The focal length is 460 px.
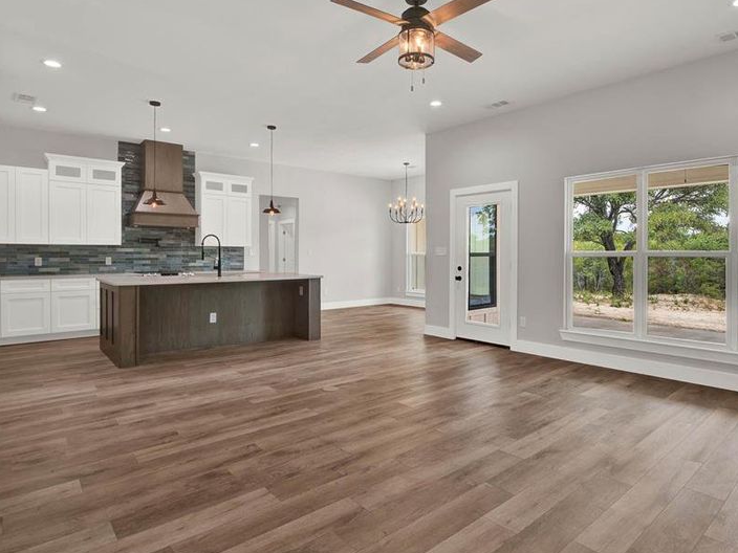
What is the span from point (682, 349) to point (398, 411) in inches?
111

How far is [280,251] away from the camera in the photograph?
1088 cm

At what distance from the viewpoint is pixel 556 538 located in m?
1.91

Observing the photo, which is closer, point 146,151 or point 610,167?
point 610,167

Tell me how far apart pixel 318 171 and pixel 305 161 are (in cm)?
88

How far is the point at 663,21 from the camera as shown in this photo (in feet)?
11.0

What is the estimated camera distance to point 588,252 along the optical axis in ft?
16.1

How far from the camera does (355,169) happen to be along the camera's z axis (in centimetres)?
980

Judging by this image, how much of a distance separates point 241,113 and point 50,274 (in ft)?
12.1

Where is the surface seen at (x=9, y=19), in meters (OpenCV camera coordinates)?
(-2.76, -1.99, 3.74)

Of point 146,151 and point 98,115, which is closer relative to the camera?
point 98,115

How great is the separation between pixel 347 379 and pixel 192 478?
6.66 ft

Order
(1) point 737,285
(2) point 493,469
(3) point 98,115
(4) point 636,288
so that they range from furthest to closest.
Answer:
(3) point 98,115
(4) point 636,288
(1) point 737,285
(2) point 493,469

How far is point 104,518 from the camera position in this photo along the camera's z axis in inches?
85.8

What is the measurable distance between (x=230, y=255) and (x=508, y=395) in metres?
6.20

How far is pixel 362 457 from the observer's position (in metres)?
2.73

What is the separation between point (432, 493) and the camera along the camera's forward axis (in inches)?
90.3

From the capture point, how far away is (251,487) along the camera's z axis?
241 cm

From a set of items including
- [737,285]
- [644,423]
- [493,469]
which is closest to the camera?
[493,469]

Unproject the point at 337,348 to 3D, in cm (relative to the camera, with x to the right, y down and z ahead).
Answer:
(-39, 91, 592)

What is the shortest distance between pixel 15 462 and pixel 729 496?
3.87 metres

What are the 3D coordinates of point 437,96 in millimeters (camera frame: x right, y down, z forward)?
(785, -2040, 5139)

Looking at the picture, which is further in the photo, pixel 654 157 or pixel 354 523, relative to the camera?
pixel 654 157
